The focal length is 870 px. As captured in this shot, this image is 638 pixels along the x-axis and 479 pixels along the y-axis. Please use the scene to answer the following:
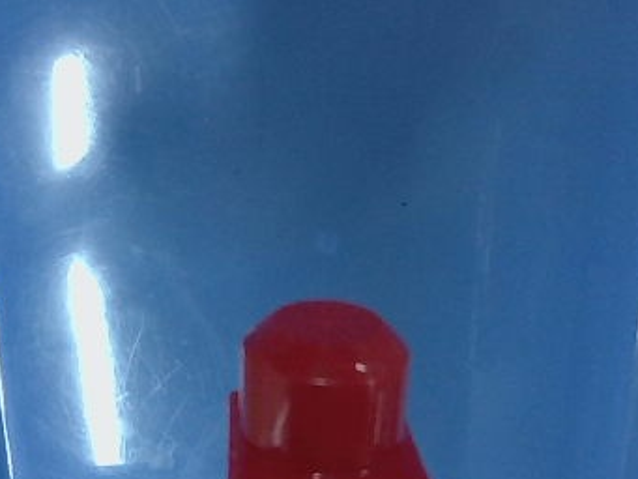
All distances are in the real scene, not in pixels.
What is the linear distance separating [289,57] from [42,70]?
0.230 feet

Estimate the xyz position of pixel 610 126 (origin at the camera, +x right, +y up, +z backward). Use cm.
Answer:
(8.7, 3.4, -27.0)

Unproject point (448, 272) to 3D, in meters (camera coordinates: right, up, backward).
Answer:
(0.040, -0.010, -0.277)

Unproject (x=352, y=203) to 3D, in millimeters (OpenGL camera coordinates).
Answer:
(10, 11, -266)

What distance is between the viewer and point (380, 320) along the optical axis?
14.5 cm

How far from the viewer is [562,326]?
28.8 cm

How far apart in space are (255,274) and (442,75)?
81 mm

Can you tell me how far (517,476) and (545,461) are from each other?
0.42 inches

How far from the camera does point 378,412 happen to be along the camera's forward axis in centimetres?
13.4

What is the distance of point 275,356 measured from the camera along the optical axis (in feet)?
0.439

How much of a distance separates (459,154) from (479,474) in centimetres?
11.2

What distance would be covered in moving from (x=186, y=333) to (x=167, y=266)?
0.023 m

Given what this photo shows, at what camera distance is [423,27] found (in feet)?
0.834

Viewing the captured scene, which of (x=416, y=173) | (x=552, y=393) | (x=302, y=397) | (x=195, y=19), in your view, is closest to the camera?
(x=302, y=397)

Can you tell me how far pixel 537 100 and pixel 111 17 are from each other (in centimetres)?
12.7

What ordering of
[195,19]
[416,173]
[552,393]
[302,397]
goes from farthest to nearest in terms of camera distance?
[552,393] → [416,173] → [195,19] → [302,397]

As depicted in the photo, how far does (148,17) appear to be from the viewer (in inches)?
9.52

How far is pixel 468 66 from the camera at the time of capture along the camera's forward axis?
10.21 inches

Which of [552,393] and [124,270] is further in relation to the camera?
[552,393]

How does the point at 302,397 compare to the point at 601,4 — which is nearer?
the point at 302,397

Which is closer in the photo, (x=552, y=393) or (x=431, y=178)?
(x=431, y=178)

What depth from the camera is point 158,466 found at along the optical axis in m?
0.283

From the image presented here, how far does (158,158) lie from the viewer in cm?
25.3
